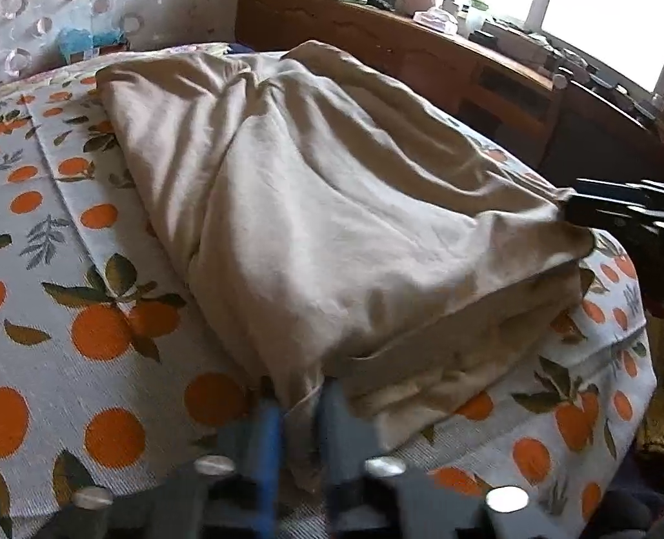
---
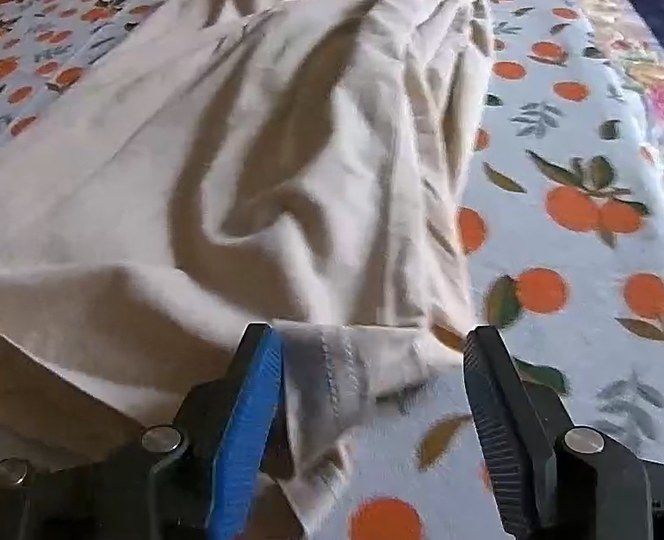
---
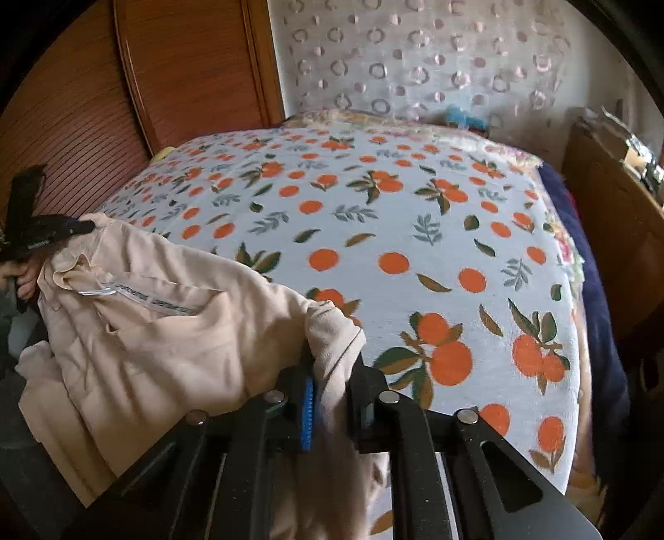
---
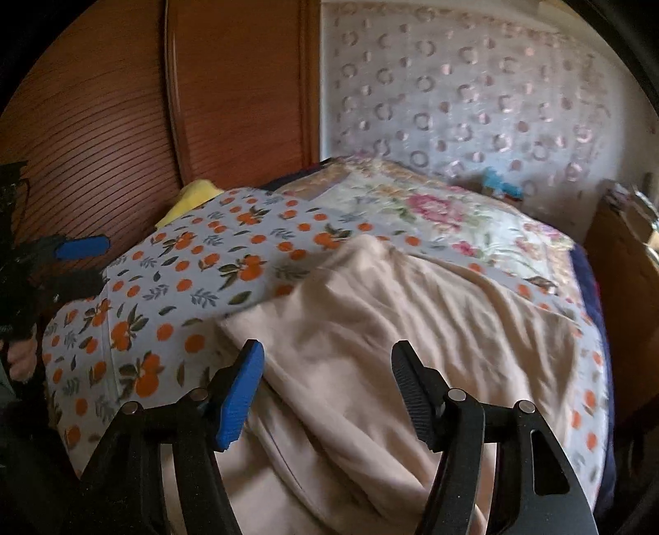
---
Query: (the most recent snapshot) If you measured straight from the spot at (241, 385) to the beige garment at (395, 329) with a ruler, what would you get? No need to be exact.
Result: 15 cm
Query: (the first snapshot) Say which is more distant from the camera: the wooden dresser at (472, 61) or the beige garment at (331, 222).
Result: The wooden dresser
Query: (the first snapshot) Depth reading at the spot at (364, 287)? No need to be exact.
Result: 13 cm
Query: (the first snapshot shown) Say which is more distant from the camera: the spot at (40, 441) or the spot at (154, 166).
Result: The spot at (154, 166)
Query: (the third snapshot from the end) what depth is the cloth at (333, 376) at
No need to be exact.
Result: 15 cm
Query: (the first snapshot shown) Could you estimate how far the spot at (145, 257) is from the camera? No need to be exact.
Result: 15 cm
